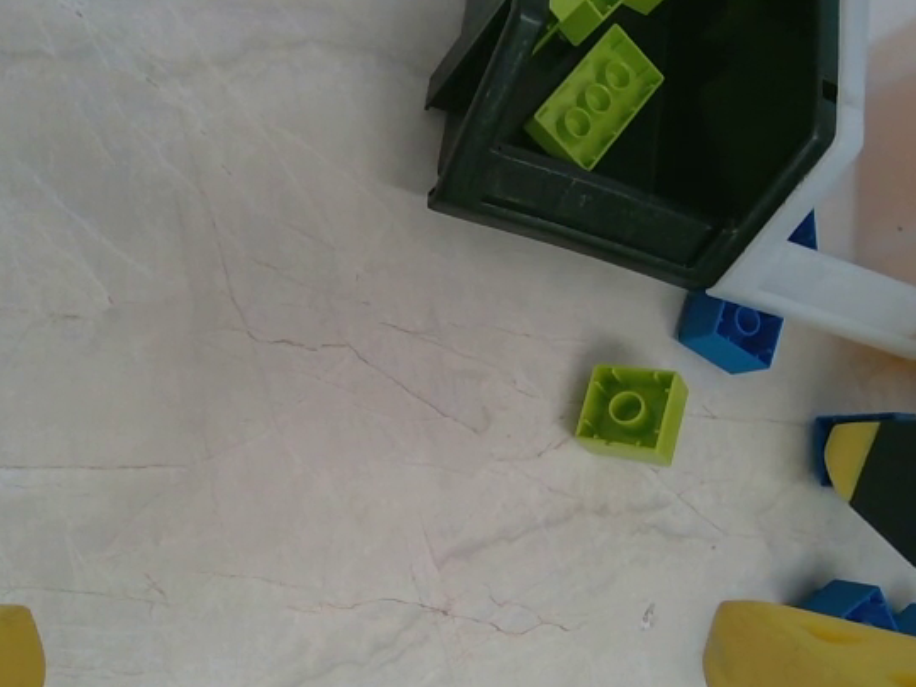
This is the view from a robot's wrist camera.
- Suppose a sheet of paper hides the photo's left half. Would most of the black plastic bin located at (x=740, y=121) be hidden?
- No.
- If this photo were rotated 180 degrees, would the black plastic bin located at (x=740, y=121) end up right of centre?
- No.
